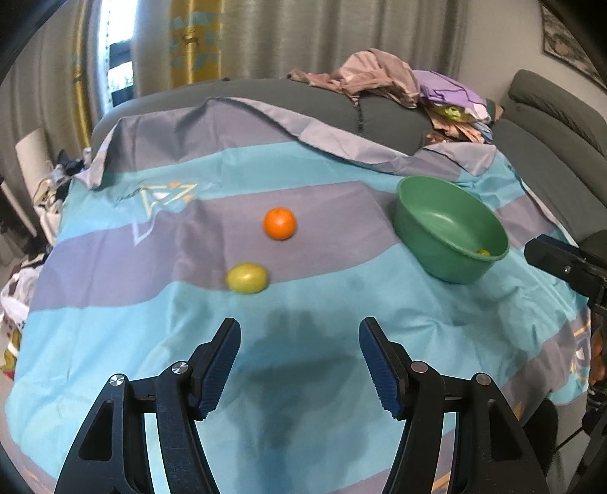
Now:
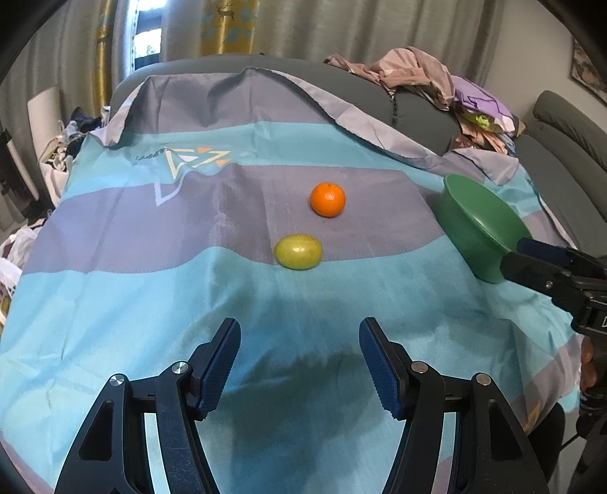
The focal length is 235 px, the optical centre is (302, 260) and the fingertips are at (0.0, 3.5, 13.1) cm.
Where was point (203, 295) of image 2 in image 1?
[165, 323]
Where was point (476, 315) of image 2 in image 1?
[427, 323]
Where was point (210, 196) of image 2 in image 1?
[174, 235]
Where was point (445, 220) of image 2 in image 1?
[402, 227]
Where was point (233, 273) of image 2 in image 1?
[190, 303]
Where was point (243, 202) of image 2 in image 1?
[201, 238]
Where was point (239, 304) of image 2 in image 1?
[194, 328]
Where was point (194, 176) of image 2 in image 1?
[163, 215]
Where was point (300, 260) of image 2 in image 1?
[246, 286]
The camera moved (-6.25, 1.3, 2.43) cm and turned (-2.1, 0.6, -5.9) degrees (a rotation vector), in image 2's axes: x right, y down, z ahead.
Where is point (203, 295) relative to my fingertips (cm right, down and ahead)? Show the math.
In image 1: (165, 323)
Lens distortion: too large to triangulate
Estimated depth ≈ 16.7 cm
Right of the camera ≈ -7.6 cm
Down from the camera ≈ 2.7 cm
From the fingertips = (right, down, depth) - fingertips = (-7.6, 2.7, 16.7) - (0.0, 3.5, 13.1) = (-7.6, -0.8, 3.6) cm
Between the fingers? no
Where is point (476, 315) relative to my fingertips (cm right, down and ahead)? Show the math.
In image 1: (427, 323)
Lens distortion: too large to triangulate
Estimated depth ≈ 18.8 cm
Right of the camera ≈ 18.0 cm
Down from the camera ≈ 5.7 cm
From the fingertips = (right, down, depth) - fingertips = (18.0, 5.7, 18.8) - (0.0, 3.5, 13.1) = (18.0, 2.2, 5.7) cm
Between the fingers? no
